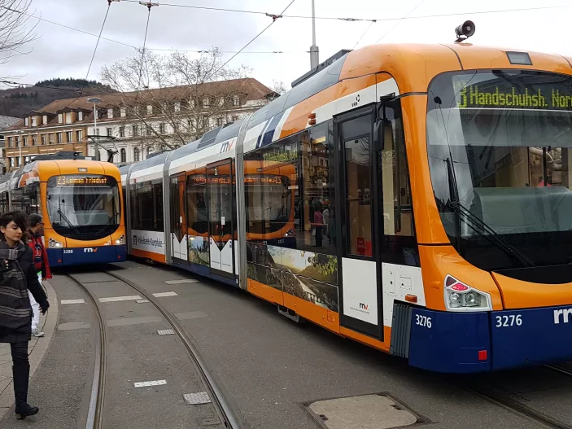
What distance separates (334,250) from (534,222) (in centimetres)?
216

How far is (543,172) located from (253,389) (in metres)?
3.34

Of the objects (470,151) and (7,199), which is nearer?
(470,151)

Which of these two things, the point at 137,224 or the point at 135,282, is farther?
the point at 137,224

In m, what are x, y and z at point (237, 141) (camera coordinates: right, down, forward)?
(-0.85, -1.27, 10.10)

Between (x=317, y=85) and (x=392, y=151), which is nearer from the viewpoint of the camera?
(x=392, y=151)

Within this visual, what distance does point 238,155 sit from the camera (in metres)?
9.91

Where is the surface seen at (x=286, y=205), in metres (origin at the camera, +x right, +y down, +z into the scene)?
(0.01, -0.12, 7.84)

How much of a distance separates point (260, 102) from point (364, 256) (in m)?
34.0

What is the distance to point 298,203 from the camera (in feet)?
24.5

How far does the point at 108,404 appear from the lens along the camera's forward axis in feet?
16.9

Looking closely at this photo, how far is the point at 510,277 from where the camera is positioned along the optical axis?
4.84m

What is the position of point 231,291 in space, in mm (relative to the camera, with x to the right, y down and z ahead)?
(-1113, 1578, 11849)

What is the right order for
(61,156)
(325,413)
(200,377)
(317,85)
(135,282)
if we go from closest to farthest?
(325,413)
(200,377)
(317,85)
(135,282)
(61,156)

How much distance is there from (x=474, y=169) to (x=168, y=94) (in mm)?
30043

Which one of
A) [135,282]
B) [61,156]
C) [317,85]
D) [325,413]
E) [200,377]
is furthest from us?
[61,156]

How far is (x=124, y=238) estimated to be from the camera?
1608 centimetres

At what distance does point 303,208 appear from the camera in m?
7.30

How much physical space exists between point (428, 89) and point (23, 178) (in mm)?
14680

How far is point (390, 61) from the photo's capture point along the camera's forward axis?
5.28 metres

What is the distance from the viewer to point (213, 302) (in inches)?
418

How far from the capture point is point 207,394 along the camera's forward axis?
5340 mm

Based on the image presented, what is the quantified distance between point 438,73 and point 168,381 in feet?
12.8
